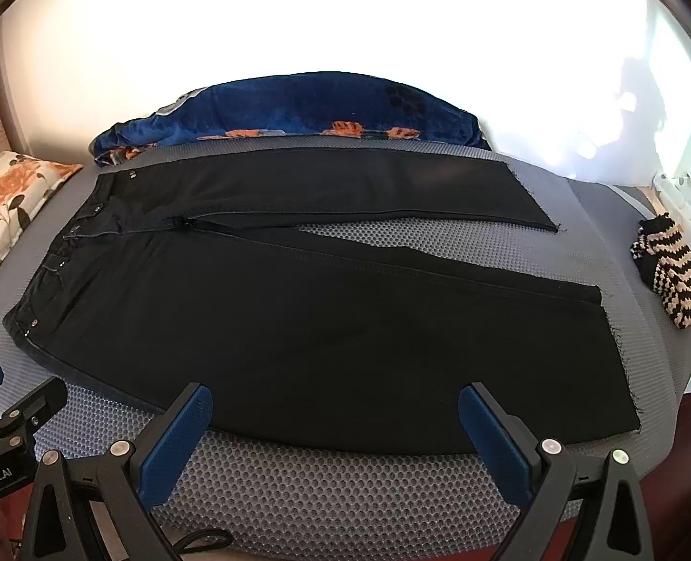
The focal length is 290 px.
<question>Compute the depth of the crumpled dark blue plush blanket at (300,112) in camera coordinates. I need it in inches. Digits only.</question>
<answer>17.1</answer>
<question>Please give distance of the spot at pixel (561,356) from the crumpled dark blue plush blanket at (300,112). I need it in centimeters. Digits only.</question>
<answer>50.2</answer>
